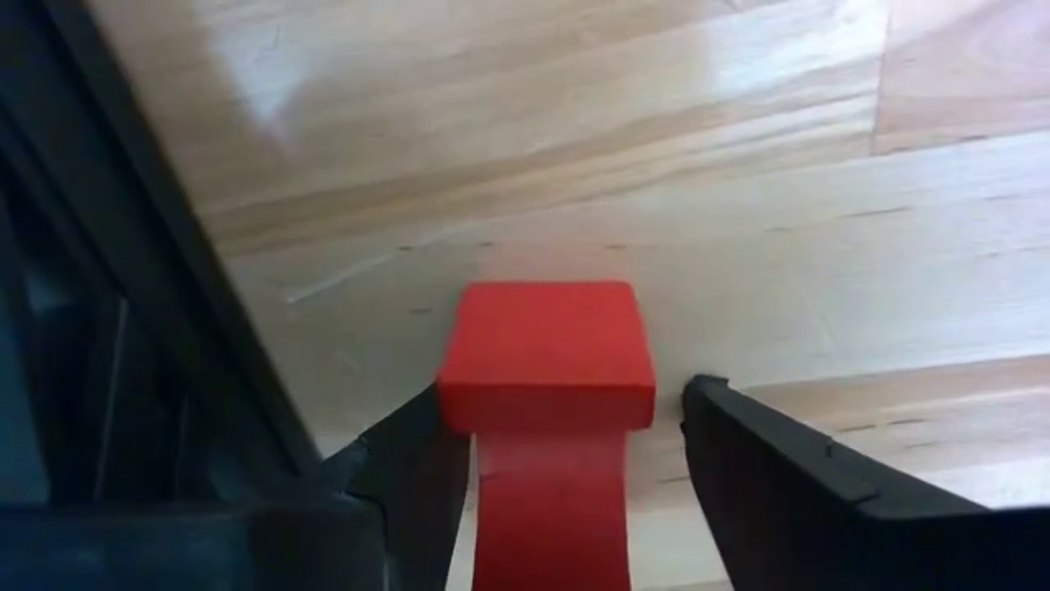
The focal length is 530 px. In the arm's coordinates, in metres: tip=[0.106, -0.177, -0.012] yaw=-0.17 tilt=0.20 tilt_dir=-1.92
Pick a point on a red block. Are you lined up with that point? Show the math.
Red block: pixel (545, 380)
Where the gripper would land: (578, 393)
Gap right in the image: about -0.007 m
Gap up in the image: about 0.025 m
Image right, in the arm's axes = (cos(yaw), sin(yaw)) = (cos(-0.17), sin(-0.17)) = (0.986, -0.169)
Image up, in the arm's axes = (-sin(yaw), cos(yaw)) = (0.169, 0.986)
Move = gap right * image right + gap up * image up = -0.007 * (0.986, -0.169) + 0.025 * (0.169, 0.986) = (-0.003, 0.026) m
New position = tip + move = (0.106, -0.177) + (-0.003, 0.026) = (0.103, -0.151) m
Length of the move = sqrt((-0.003)^2 + 0.026^2) = 0.026 m
Lined up (within 0.02 m)? 0.026 >= 0.02, so no
